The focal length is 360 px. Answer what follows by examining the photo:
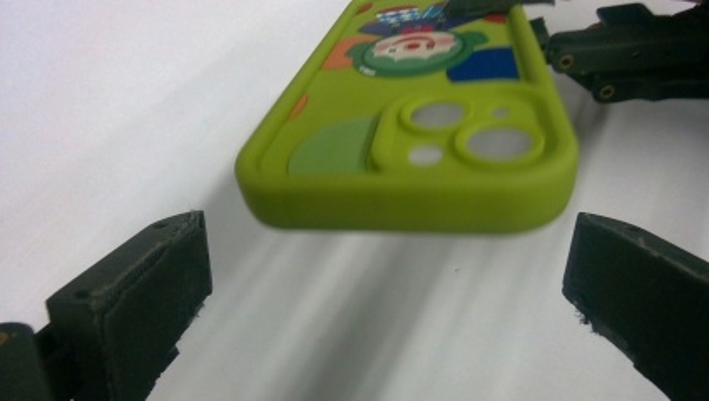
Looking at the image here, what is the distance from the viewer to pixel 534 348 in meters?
0.17

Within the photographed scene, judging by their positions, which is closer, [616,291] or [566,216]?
[616,291]

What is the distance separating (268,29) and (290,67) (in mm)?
35

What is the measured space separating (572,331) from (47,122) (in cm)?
28.3

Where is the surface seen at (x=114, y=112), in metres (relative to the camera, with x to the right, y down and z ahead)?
(-0.128, -0.047, 0.193)

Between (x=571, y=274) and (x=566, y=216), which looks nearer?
(x=571, y=274)

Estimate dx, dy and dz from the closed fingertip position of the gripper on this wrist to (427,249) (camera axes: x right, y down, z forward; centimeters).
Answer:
(2.7, 1.7, 6.8)

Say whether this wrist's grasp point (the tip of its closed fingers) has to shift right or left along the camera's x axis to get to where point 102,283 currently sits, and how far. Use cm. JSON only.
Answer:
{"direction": "left", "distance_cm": 5.0}

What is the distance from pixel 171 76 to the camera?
20.7 cm

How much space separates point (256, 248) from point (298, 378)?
0.198ft

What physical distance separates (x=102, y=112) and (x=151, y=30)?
63 mm

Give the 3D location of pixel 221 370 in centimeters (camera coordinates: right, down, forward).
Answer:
(-5.5, 7.0, 14.9)

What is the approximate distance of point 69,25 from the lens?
21.3 centimetres

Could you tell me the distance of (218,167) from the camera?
18.6 centimetres

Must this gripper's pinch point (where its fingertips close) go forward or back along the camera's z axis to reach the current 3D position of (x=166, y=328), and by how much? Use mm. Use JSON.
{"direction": "back", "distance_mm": 42}

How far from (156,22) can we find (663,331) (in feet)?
0.90

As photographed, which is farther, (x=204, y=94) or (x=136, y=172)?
(x=204, y=94)

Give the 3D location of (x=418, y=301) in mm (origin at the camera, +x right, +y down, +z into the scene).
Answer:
(30, 47, 170)

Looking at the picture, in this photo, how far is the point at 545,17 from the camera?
267mm

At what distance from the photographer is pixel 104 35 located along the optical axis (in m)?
0.21

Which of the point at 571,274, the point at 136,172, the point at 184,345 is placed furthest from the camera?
the point at 136,172

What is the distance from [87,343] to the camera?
55 mm

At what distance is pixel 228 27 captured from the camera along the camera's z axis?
0.23 metres

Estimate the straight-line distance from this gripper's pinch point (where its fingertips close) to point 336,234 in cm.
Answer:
6.8

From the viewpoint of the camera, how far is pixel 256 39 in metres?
0.23

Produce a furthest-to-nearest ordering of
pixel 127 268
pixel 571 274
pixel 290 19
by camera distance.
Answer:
pixel 290 19, pixel 571 274, pixel 127 268

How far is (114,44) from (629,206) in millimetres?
314
